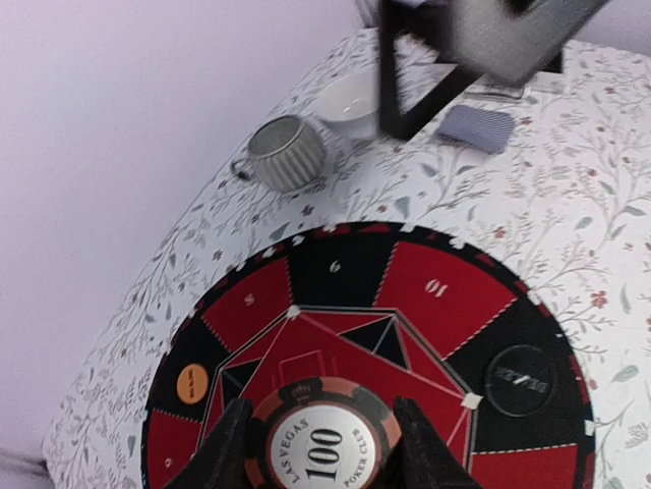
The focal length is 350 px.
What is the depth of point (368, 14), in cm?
70.7
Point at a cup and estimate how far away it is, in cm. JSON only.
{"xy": [286, 158], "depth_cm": 41.6}
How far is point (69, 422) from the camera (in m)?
0.415
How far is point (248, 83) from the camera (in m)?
0.570
